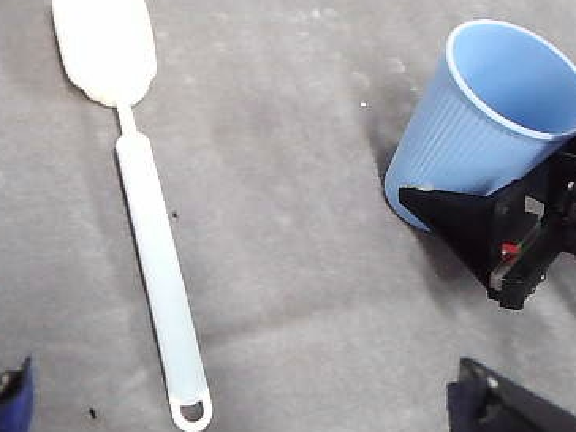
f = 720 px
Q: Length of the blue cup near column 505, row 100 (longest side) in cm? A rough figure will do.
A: 12
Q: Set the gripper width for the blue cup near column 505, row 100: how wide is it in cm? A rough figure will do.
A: 7
